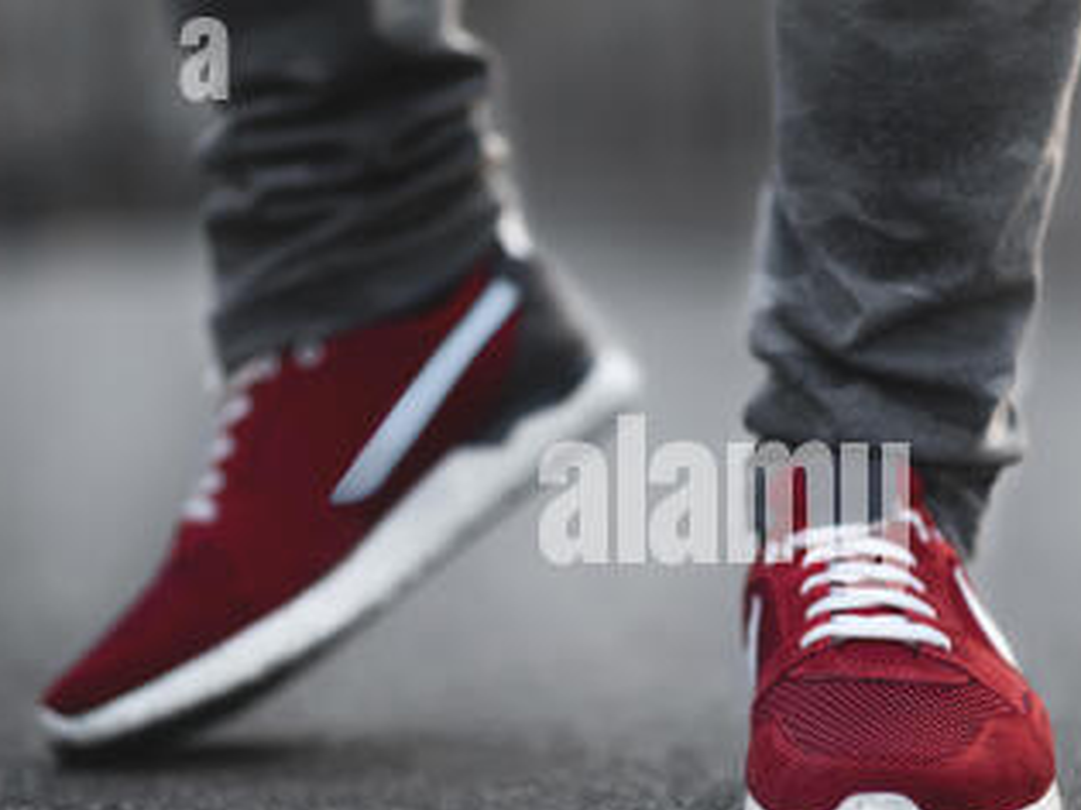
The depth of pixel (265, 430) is one hundred seventeen centimetres.
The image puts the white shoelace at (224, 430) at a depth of one hundred eighteen centimetres.
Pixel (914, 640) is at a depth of one hundred two centimetres.
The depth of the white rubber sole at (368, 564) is one hundred sixteen centimetres.
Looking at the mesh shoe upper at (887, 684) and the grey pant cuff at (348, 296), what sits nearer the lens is the mesh shoe upper.
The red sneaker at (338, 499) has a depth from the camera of one hundred seventeen centimetres.
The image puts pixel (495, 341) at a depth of one hundred twenty-one centimetres.
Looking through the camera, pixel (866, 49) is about one hundred two centimetres away.
